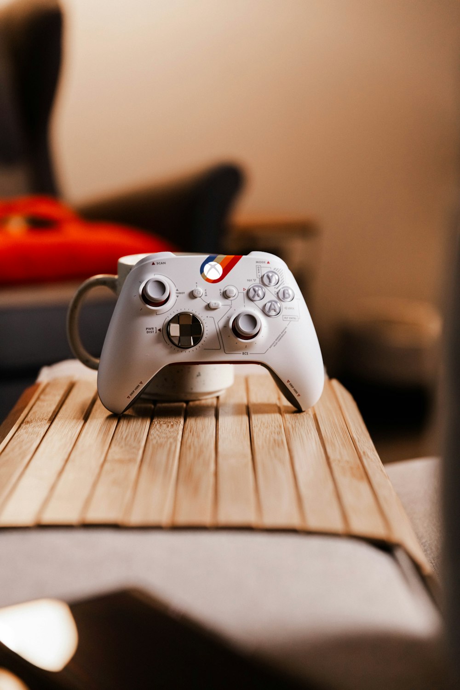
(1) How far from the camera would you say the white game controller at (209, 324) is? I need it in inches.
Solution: 26.3 inches.
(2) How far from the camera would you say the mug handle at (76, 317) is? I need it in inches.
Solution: 29.4 inches.
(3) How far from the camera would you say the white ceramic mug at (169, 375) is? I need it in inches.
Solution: 27.7 inches.
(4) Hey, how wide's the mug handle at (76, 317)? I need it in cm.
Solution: 3.9 centimeters.
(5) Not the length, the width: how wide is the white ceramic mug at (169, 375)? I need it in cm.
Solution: 8.8 centimeters.
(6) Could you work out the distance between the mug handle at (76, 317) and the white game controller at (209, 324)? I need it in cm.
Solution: 12.6 centimeters.
